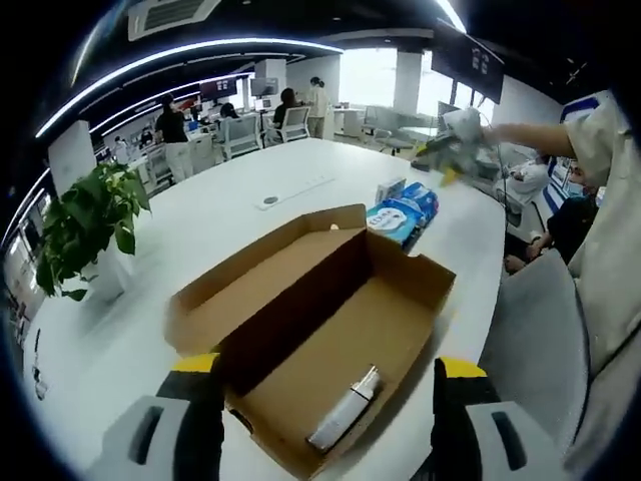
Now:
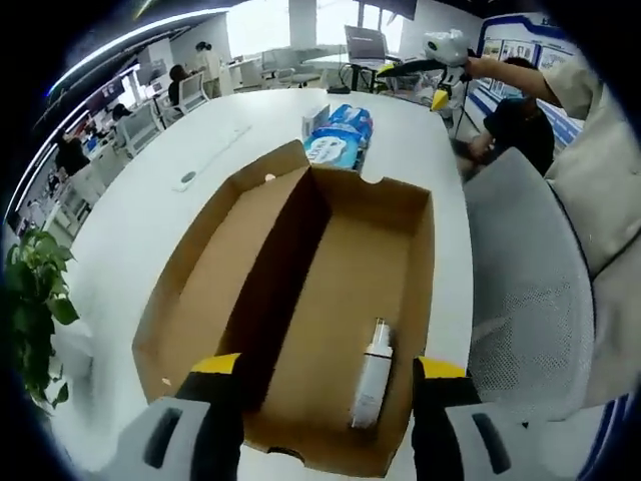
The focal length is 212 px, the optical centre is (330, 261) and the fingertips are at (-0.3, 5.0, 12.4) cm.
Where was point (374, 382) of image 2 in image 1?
[346, 413]
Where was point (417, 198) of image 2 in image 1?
[443, 279]
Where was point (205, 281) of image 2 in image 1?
[252, 284]
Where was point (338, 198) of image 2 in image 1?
[380, 262]
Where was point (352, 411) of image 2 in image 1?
[316, 428]
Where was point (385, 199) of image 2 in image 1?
[417, 273]
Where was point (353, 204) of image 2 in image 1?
[390, 270]
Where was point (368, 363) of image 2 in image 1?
[348, 397]
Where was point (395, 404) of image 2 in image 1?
[353, 436]
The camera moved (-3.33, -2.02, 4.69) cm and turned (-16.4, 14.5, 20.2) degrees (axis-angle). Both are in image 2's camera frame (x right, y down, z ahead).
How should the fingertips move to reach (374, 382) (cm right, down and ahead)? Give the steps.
Same point in image 1: (346, 413)
Lens distortion: too large to triangulate
Depth by eye ≈ 17.8 cm
Right of the camera ≈ 4.2 cm
Down from the camera ≈ 11.7 cm
Offset = (right, down, depth) - fingertips = (4.2, 11.7, 17.8) - (-0.3, 5.0, 12.4) = (4.5, 6.7, 5.4) cm
Would the fingertips close on that exact spot? no
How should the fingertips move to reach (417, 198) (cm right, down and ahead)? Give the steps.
Same point in image 1: (443, 279)
Lens distortion: too large to triangulate
Depth by eye ≈ 23.4 cm
Right of the camera ≈ 10.5 cm
Down from the camera ≈ -7.6 cm
Offset = (right, down, depth) - fingertips = (10.5, -7.6, 23.4) - (-0.3, 5.0, 12.4) = (10.8, -12.6, 11.0) cm
Would the fingertips close on that exact spot? no
